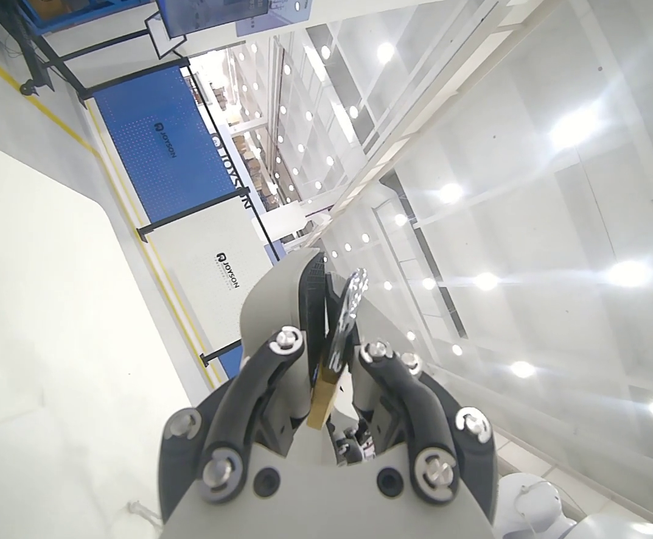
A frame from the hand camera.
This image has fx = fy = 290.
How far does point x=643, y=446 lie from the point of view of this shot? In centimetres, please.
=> 503.3 cm
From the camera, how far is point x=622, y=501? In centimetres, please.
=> 563.1 cm
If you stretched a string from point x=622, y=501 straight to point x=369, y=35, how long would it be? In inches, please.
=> 483.8 in
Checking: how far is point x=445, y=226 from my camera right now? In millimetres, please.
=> 7532 mm
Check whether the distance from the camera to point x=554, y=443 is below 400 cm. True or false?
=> false
